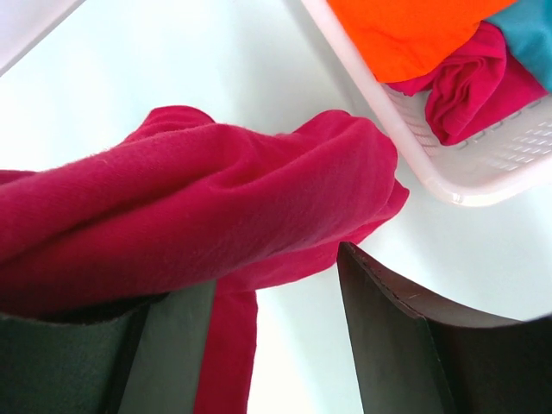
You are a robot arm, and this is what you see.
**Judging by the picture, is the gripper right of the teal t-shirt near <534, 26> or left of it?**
left

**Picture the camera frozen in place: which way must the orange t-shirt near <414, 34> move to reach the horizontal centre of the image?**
left

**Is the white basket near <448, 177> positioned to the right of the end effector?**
Yep.

